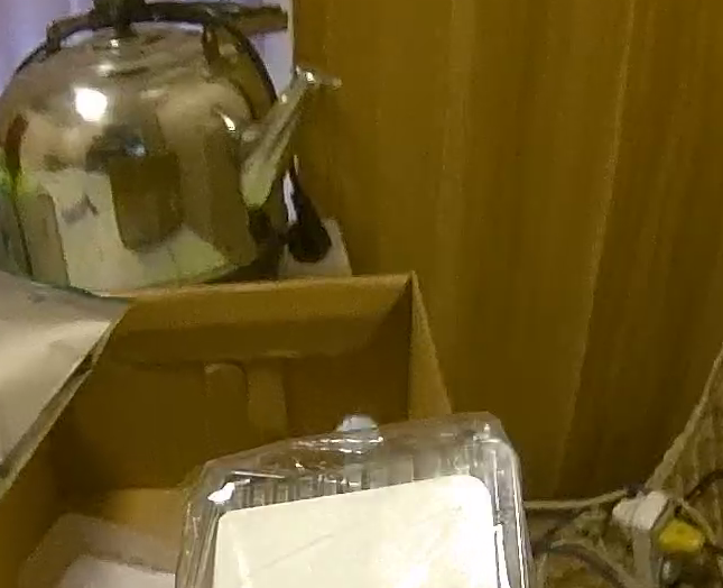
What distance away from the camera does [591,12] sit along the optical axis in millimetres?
713

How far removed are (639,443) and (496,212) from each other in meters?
0.385

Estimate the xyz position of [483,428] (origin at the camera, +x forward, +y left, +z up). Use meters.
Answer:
(0.132, -0.020, -0.021)

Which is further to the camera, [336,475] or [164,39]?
[164,39]

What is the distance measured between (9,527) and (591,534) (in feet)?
2.051

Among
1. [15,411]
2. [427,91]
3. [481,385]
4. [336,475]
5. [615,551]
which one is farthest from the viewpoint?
[481,385]

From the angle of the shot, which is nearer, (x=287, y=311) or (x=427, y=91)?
(x=287, y=311)

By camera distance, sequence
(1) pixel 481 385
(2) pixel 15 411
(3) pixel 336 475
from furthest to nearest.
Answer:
(1) pixel 481 385, (2) pixel 15 411, (3) pixel 336 475

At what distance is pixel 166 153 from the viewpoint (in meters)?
0.578

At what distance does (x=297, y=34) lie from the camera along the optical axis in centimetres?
69.4

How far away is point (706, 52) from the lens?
74.3 cm

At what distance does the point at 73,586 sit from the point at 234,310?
0.167 metres

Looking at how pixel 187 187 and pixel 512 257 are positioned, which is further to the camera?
pixel 512 257

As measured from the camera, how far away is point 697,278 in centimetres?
87.4

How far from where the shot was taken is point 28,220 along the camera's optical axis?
599mm

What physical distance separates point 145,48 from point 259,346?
28.5 centimetres

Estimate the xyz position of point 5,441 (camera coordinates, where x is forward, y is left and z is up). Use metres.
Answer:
(0.166, 0.076, -0.030)

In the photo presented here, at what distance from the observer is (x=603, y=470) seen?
1003 millimetres

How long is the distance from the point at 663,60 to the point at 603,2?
0.084 m

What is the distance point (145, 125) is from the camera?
1.876ft

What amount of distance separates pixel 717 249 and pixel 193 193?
1.873ft

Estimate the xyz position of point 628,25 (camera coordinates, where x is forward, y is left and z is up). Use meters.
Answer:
(0.723, -0.243, 0.254)

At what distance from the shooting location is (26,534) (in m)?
0.399
